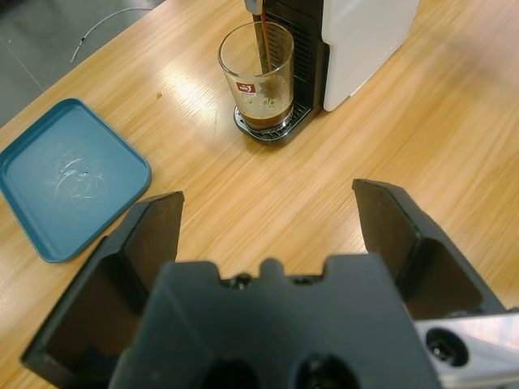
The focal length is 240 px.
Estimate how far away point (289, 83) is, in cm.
23.9
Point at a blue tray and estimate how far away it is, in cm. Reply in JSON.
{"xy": [70, 174], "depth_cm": 33.3}
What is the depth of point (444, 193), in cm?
26.3
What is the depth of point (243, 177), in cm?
30.0
